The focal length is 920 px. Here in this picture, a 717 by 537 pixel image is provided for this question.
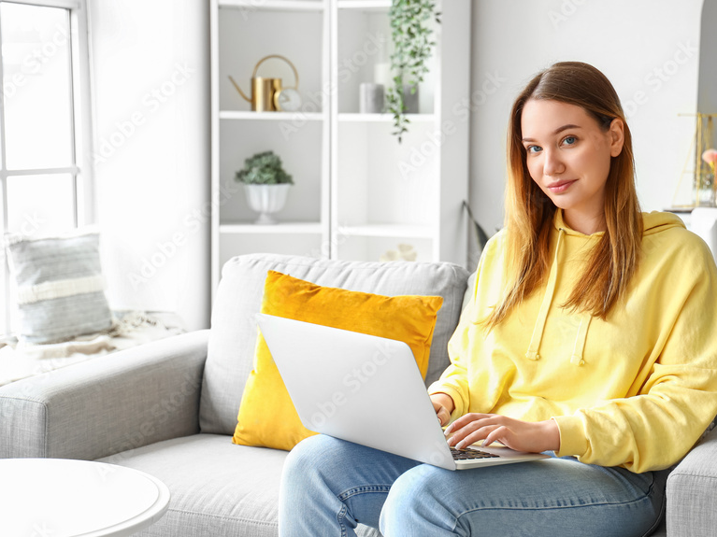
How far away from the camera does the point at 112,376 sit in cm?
205

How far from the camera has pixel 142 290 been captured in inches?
137

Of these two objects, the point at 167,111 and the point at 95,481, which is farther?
the point at 167,111

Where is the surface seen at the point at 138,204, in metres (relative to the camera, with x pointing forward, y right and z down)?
(3.44, -0.81, -0.24)

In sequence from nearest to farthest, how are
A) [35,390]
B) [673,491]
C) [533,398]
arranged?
1. [673,491]
2. [533,398]
3. [35,390]

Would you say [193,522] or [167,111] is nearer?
[193,522]

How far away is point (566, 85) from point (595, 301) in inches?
14.7

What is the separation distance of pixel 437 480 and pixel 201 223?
2.36m

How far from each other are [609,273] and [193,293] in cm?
229

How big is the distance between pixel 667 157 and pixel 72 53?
93.3 inches

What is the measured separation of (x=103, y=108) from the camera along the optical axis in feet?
11.1

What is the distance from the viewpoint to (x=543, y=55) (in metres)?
3.88

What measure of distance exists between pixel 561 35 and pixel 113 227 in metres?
1.98

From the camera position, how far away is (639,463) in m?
1.43

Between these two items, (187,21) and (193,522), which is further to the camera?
(187,21)

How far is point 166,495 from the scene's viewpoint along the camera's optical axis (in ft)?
4.87

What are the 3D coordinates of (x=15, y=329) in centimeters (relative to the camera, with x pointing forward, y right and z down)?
(301, -111, 20)

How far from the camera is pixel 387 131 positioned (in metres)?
3.93

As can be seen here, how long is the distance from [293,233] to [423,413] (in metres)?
2.53

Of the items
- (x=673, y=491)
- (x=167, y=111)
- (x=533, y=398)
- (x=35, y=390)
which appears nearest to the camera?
(x=673, y=491)

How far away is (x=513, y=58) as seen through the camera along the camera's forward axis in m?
3.94

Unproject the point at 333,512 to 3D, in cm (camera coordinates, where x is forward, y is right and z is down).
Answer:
(153, -4, 40)

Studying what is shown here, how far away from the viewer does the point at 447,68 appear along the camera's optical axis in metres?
3.69
